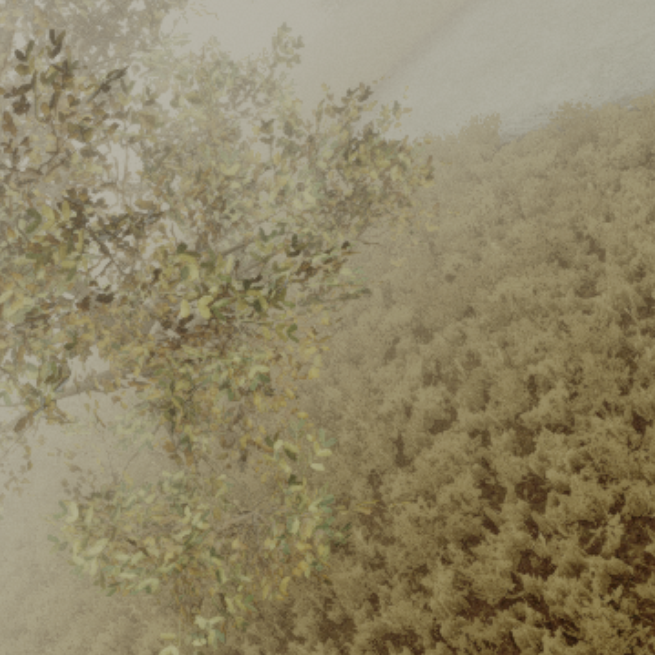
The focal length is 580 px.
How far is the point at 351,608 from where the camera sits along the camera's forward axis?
24.3ft

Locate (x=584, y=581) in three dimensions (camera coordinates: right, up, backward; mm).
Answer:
(2489, -2526, -6030)

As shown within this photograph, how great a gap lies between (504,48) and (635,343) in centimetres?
1512

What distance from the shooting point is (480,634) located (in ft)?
20.0

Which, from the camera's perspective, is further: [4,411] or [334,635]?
[4,411]

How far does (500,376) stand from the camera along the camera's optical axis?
27.5ft

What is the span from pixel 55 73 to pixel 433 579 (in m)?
6.29

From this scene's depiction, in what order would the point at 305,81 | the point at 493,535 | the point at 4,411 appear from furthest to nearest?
the point at 305,81 > the point at 4,411 > the point at 493,535

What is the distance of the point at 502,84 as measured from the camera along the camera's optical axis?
17736mm

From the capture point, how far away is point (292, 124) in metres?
8.70

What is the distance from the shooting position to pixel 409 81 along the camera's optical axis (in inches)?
902

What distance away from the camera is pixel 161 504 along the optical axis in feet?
19.4

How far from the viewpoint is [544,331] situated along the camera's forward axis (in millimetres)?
9008

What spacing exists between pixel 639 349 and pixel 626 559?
2.75 metres

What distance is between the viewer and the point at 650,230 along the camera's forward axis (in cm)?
912

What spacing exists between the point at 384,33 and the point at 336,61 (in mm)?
2806

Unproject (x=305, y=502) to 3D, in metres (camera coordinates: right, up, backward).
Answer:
(-0.25, -1.78, -5.81)

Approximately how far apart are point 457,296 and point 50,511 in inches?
419

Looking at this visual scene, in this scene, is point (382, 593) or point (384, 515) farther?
point (384, 515)

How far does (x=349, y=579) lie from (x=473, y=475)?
2.07m

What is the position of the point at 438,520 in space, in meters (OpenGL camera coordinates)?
(1.39, -2.53, -7.69)

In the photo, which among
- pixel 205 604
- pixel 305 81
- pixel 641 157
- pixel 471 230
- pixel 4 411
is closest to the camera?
pixel 205 604

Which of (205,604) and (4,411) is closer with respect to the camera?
(205,604)
